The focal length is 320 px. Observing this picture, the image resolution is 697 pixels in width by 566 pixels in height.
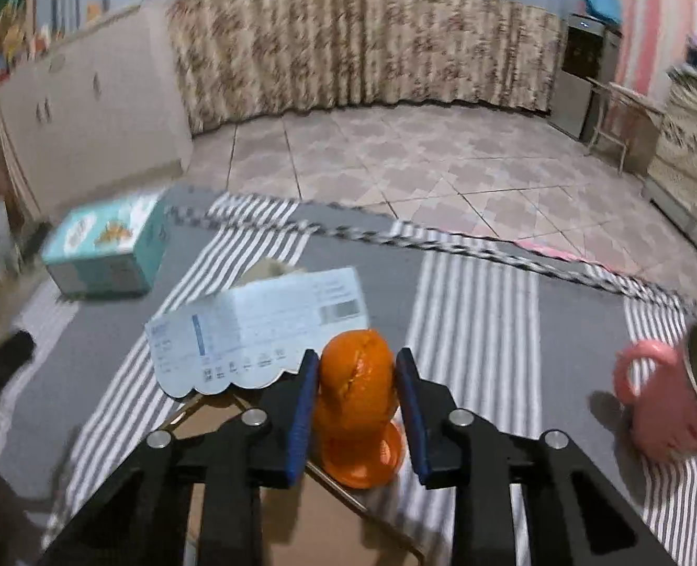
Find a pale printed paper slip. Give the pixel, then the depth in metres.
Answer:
(261, 332), 0.167 metres

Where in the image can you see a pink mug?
(680, 401)

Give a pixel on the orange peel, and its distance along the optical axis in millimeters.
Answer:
[356, 390], 109 millimeters

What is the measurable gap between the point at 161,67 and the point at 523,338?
5.502 feet

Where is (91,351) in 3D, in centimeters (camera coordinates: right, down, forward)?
(-19.7, 5.4, 18.5)

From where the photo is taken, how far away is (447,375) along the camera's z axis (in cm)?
17.7

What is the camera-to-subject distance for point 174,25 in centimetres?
119.2

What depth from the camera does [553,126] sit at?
1.967m

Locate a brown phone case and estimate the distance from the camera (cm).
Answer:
(312, 530), 11.9 cm

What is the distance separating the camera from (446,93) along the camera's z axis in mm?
1998

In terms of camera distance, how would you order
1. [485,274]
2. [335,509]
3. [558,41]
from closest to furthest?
[335,509], [485,274], [558,41]

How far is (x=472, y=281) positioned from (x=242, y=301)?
157 mm

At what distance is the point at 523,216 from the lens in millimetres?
1103

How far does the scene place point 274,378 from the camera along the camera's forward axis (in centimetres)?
16.1

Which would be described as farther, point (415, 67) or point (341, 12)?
point (415, 67)

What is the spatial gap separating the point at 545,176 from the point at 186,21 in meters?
2.170

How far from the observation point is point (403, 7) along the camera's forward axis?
4.813ft

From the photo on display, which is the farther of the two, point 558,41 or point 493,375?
point 558,41

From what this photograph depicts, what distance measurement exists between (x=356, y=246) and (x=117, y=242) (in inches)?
7.53

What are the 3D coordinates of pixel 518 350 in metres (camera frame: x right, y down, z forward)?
(0.110, 0.044, 0.185)

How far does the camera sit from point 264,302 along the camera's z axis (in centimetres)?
17.3
